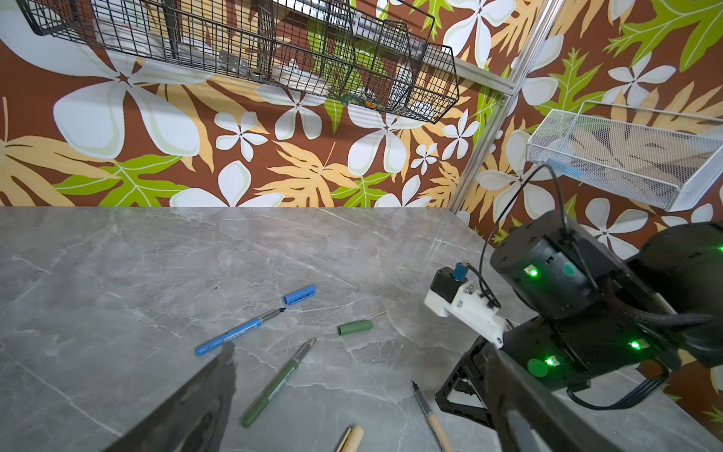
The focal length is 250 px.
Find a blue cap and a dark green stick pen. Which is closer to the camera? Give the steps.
Blue cap: pixel (307, 292), depth ~ 42.6 cm
Dark green stick pen: pixel (272, 390), depth ~ 29.7 cm
Comparison: 29.7 < 42.6
Answer: dark green stick pen
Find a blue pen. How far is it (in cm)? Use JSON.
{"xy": [252, 324], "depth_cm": 35.4}
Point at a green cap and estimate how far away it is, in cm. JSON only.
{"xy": [362, 325], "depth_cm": 40.2}
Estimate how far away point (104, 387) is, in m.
0.265
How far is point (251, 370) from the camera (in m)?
0.315
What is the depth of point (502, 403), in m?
0.086
